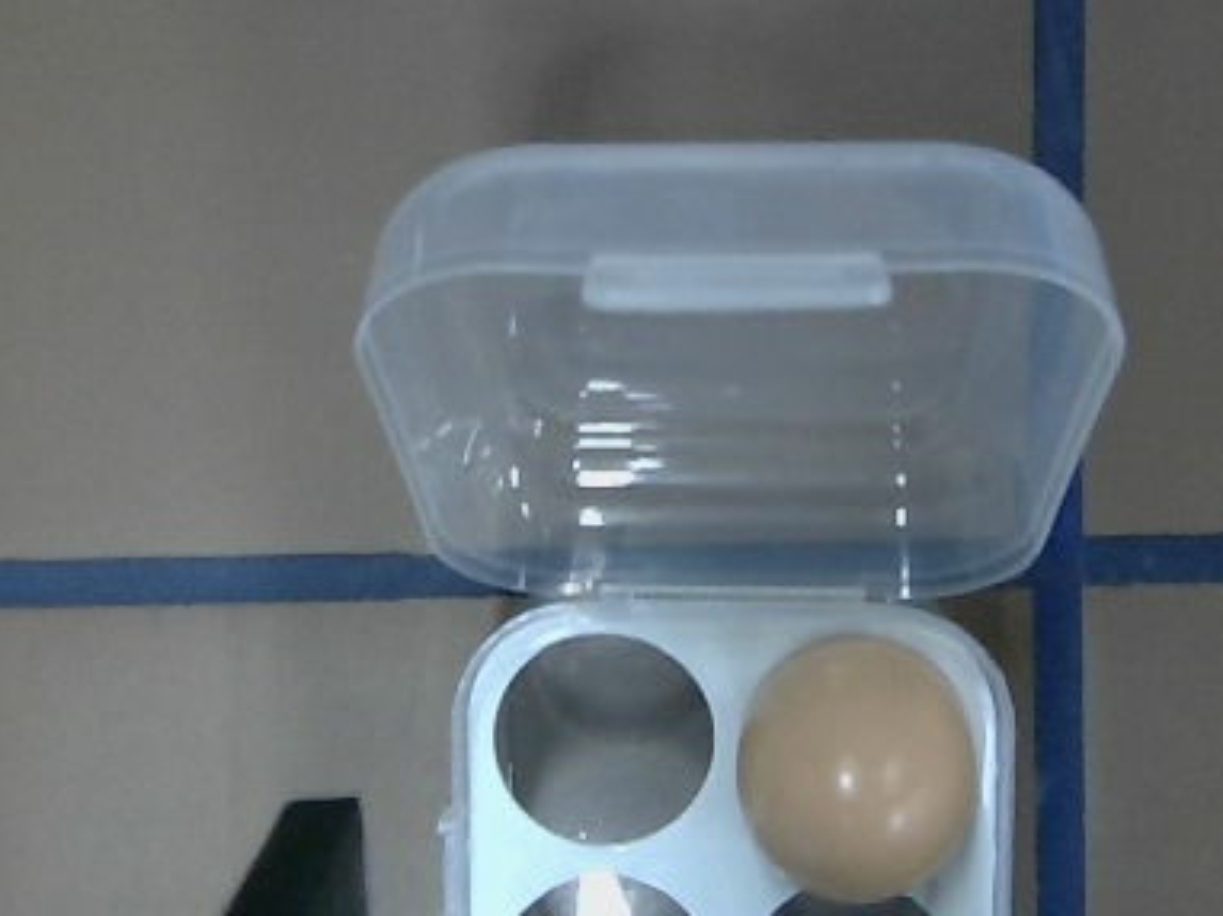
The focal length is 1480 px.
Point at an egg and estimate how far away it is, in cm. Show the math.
Pixel: (850, 767)
Opposite edges: (858, 635), (858, 901)
Size in pixels = 901 − 635 = 266 px
Physical size ≈ 4.4 cm
Depth = focal length × physical size ÷ size in pixels = 1480 × 4.4 ÷ 266 = 24.5 cm
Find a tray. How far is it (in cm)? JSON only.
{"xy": [734, 863], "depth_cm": 27.4}
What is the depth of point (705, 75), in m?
0.293
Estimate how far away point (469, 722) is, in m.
0.270
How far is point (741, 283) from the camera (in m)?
0.182
